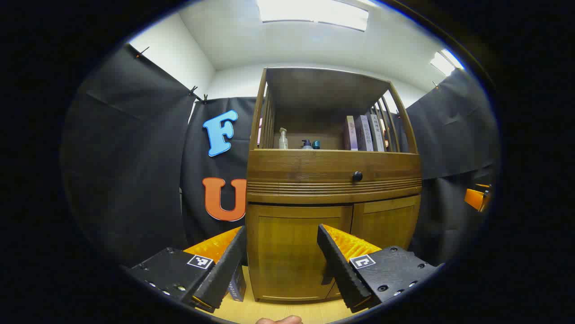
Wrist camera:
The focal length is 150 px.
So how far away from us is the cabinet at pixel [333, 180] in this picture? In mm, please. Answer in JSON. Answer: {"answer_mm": 324}
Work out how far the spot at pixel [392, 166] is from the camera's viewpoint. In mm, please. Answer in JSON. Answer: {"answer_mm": 322}
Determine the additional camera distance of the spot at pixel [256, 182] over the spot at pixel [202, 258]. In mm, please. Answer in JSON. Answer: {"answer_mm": 264}
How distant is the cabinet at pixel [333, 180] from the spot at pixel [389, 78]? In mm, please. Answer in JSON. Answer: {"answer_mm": 2224}
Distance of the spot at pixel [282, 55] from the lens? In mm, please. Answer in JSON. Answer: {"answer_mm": 1276}
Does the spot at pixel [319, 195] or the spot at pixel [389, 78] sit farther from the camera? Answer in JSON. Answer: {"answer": "spot at pixel [389, 78]"}
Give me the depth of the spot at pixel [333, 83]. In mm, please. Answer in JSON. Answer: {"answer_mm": 516}
